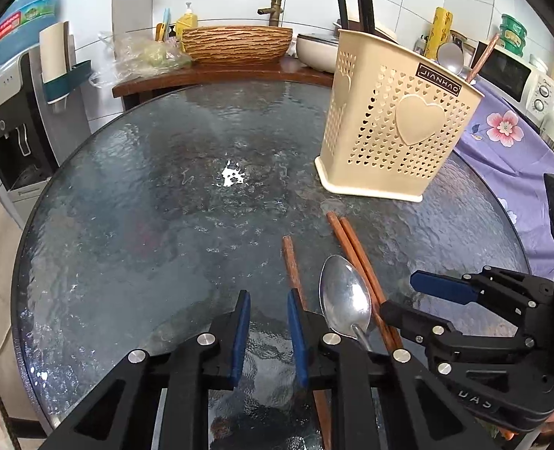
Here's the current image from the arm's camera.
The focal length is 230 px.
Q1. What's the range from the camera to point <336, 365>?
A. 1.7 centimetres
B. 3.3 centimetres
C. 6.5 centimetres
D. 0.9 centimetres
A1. C

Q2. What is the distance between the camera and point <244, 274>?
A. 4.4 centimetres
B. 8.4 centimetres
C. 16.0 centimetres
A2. C

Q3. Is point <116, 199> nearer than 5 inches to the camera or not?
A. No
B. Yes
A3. A

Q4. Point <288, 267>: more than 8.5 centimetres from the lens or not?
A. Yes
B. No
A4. A

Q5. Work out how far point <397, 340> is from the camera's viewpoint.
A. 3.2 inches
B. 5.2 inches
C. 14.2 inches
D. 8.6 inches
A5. B

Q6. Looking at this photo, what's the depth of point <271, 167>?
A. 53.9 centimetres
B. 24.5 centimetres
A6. B

